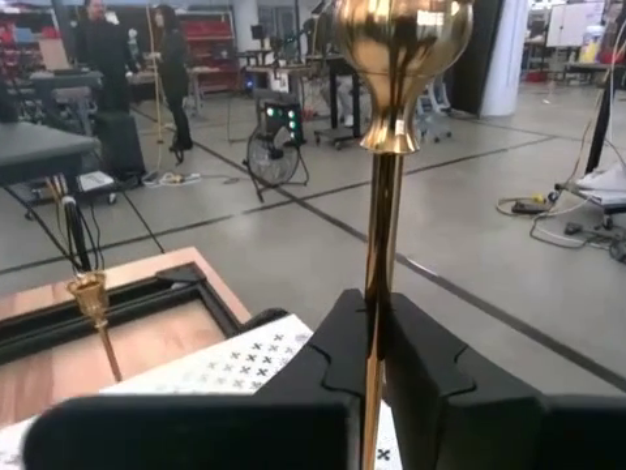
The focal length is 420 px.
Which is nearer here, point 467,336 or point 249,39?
point 467,336

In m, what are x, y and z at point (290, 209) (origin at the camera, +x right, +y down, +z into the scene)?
(-0.158, -0.180, 3.050)

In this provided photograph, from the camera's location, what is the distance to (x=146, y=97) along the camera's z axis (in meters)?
4.80

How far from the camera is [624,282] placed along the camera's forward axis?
205.6 cm

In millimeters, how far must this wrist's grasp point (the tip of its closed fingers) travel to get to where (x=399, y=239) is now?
2523

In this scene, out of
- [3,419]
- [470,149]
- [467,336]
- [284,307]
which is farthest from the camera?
[470,149]

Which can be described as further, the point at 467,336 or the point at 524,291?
the point at 524,291

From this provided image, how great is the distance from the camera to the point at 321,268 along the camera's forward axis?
2293 mm

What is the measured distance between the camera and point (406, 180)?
351.8 centimetres

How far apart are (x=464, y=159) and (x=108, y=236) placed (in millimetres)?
3052

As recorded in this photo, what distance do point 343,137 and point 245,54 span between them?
1.50 metres

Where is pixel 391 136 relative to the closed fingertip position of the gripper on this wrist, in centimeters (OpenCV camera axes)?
(0.0, -3.9, -2.3)

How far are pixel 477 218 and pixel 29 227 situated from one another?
302.9cm

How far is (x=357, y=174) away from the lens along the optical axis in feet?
12.16

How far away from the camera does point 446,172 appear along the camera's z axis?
365.2 cm

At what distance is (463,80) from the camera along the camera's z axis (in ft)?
16.42

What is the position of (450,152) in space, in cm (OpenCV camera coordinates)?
(135.5, -81.3, 412.6)

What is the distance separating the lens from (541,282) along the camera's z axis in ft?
6.85

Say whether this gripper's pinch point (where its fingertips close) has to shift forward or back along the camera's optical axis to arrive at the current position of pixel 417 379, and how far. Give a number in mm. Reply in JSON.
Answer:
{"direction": "back", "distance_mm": 41}

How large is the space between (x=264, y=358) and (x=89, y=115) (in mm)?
3890

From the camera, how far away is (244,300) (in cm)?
205.4

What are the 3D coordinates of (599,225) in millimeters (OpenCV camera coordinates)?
(1768, -60, 2530)

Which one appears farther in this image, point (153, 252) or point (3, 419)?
point (153, 252)

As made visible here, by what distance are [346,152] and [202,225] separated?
1979mm

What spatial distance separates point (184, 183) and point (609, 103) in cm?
314.4

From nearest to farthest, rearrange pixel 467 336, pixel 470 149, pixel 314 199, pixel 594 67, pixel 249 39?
pixel 467 336 < pixel 594 67 < pixel 314 199 < pixel 470 149 < pixel 249 39

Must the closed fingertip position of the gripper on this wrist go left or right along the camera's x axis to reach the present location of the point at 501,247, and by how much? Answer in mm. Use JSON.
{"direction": "right", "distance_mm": 1089}
